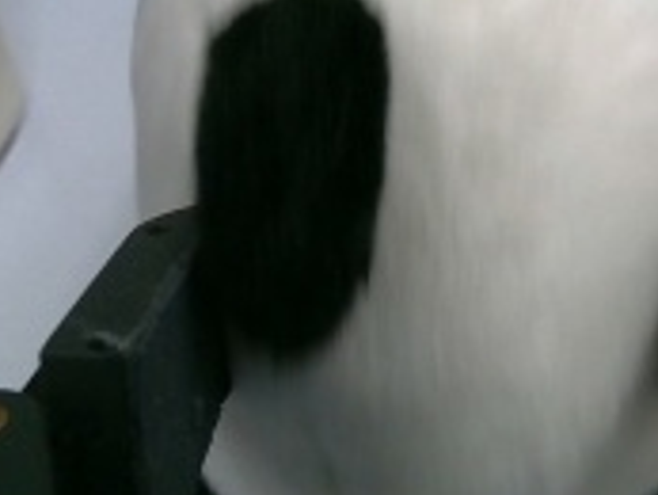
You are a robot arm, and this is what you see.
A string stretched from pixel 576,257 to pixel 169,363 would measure 2.2 inches.
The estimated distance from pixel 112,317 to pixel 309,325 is 1.1 inches.
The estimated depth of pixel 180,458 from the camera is 3.2 inches.
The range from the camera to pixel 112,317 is 2.9 inches.
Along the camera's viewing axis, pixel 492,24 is 4.1 inches out.
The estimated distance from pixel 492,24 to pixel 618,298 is 1.5 inches.
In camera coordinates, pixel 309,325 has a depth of 3.7 inches.
